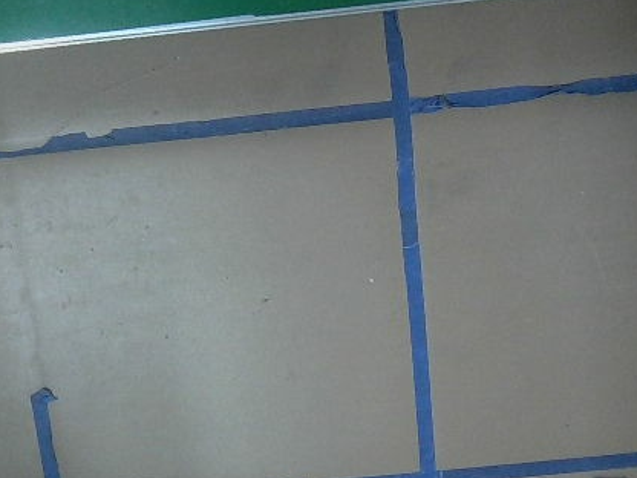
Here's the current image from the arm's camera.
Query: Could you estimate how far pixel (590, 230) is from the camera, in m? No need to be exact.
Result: 0.44 m
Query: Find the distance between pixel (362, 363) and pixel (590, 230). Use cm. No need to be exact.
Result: 17 cm
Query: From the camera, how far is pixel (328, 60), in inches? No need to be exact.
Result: 17 in
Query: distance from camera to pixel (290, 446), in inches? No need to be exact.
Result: 18 in
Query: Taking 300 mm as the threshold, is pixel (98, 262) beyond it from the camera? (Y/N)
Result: Y
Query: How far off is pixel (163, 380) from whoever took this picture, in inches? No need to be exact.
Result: 18 in
